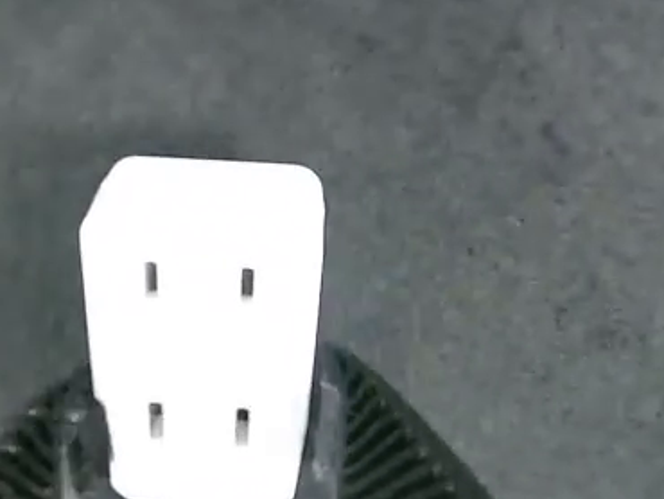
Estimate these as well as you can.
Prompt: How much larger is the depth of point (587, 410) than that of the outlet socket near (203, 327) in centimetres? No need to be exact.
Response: 5 cm

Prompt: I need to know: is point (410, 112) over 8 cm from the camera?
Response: Yes

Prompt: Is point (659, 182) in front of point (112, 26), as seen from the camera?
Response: No

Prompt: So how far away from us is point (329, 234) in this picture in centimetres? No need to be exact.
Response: 14 cm

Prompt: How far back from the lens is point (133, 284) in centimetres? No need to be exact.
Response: 11 cm

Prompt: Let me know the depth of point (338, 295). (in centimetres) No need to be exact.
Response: 14 cm

